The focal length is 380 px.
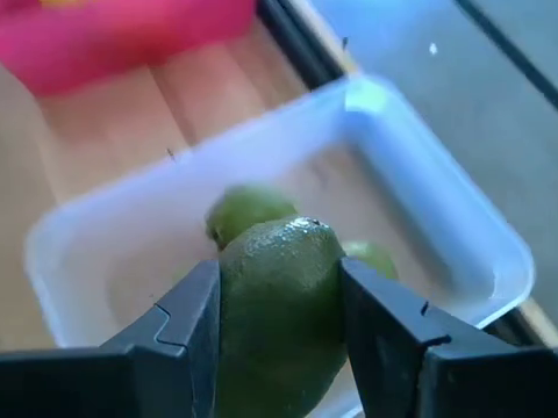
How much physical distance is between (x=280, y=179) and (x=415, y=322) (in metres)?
0.175

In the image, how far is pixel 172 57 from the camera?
26.5cm

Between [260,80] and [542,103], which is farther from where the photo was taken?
[542,103]

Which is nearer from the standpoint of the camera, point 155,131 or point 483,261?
point 483,261

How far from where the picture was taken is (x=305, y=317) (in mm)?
97

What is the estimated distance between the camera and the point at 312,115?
0.198 metres

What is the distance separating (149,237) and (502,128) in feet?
4.381

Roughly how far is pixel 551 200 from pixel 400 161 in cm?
121.5

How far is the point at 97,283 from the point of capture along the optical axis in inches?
8.02

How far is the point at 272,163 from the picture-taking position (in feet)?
0.748

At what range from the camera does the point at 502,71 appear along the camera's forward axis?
1354 mm

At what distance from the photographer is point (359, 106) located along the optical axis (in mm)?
197

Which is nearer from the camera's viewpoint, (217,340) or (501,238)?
(217,340)

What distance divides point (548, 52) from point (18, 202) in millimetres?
1722

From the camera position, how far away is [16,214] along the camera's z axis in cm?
21.3

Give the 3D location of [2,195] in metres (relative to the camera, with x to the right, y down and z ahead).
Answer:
(-0.167, -0.008, 0.216)

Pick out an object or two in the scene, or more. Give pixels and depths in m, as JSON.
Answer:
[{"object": "green lime", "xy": [280, 295], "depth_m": 0.096}, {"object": "translucent white basket", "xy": [421, 209], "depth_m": 0.207}]

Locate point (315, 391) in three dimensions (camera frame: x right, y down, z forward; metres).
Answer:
(0.010, 0.050, 0.103)
